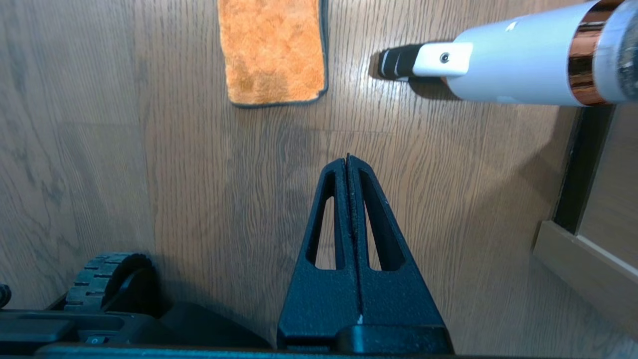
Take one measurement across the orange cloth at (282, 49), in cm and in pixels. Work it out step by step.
Real size: about 13.4 cm
Edge pixels: (224, 53), (322, 48)
Apparent size = sqrt((322 - 224)^2 + (53 - 48)^2) = 98 px
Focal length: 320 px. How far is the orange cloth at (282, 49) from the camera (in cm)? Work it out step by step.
Distance from the camera = focal length * real size / apparent size = 320 * 13.4 / 98 = 43.8 cm
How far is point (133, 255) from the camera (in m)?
0.483
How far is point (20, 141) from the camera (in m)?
0.488
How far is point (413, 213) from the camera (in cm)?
49.7
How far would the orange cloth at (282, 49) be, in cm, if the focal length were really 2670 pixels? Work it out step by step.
Distance from the camera = focal length * real size / apparent size = 2670 * 13.4 / 98 = 365.1 cm
